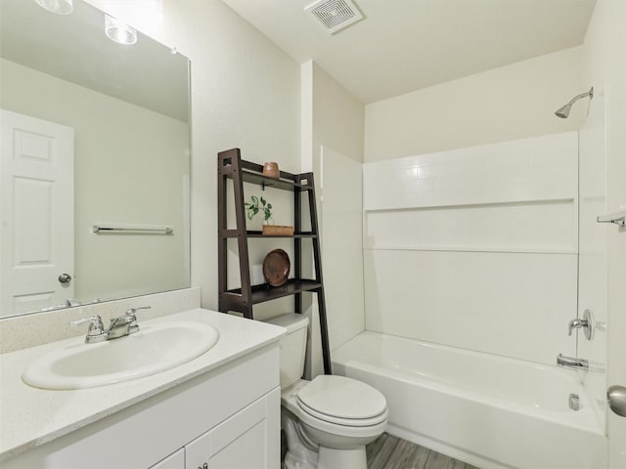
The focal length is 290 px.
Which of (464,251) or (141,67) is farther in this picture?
(464,251)

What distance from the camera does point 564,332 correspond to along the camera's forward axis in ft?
6.14

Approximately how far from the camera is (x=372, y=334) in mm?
2539

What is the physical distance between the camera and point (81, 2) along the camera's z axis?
1.09 metres

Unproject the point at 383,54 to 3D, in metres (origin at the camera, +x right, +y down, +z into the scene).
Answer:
(0.49, -1.24, 2.01)

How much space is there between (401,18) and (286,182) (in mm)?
1138

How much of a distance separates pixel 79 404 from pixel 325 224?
1678 millimetres

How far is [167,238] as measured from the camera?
1335mm

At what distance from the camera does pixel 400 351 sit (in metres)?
2.38

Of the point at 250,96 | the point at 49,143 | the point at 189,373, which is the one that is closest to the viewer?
the point at 189,373

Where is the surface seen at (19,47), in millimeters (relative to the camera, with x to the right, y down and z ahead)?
(-951, -606, 952)

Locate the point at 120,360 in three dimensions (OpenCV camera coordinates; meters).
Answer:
(-0.65, 0.43, 1.00)

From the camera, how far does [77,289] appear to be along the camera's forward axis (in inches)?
41.8

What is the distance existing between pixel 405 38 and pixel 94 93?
174cm

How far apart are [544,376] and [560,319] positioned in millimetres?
380

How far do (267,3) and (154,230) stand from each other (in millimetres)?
1331

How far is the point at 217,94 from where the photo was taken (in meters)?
1.54

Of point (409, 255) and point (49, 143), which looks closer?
point (49, 143)

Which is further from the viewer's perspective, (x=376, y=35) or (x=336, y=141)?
(x=336, y=141)

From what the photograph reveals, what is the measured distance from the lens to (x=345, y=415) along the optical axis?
133 centimetres

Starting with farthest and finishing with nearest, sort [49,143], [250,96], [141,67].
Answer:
1. [250,96]
2. [141,67]
3. [49,143]

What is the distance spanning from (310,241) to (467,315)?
1306mm

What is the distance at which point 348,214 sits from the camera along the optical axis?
2443 millimetres
